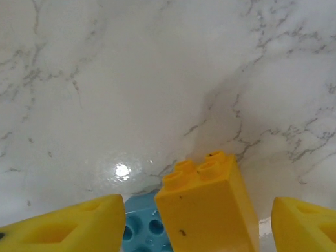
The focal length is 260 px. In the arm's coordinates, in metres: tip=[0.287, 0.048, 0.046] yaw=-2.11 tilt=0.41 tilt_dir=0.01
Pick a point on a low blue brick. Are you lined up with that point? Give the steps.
Low blue brick: at (143, 238)
Going straight down, the gripper lands at: (199, 207)
Offset right in the picture ≈ -0.030 m
Offset up in the picture ≈ -0.025 m
Picture right, in the arm's axes = (cos(yaw), sin(yaw)) = (cos(-2.11), sin(-2.11)) = (-0.513, -0.858)
Picture up, in the arm's axes = (-sin(yaw), cos(yaw)) = (0.858, -0.513)
Move = offset right · picture right + offset up · picture up = -0.030 · (-0.513, -0.858) + (-0.025) · (0.858, -0.513) = (-0.006, 0.039) m
Goal = tip + move = (0.287, 0.048) + (-0.006, 0.039) = (0.281, 0.087) m
Distance to move = √((-0.006)² + 0.039²) = 0.039 m
Lined up (within 0.02 m)? 0.039 ≥ 0.02, so no
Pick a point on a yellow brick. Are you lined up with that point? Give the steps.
Yellow brick: at (207, 206)
Going straight down, the gripper lands at: (199, 207)
Offset right in the picture ≈ 0.003 m
Offset up in the picture ≈ 0.001 m
Picture right, in the arm's axes = (cos(yaw), sin(yaw)) = (cos(-2.11), sin(-2.11)) = (-0.513, -0.858)
Picture up, in the arm's axes = (-sin(yaw), cos(yaw)) = (0.858, -0.513)
Move = offset right · picture right + offset up · picture up = 0.003 · (-0.513, -0.858) + 0.001 · (0.858, -0.513) = (-0.001, -0.003) m
Goal = tip + move = (0.287, 0.048) + (-0.001, -0.003) = (0.286, 0.045) m
Distance to move = √((-0.001)² + (-0.003)²) = 0.003 m
Lined up (within 0.02 m)? 0.003 < 0.02, so yes
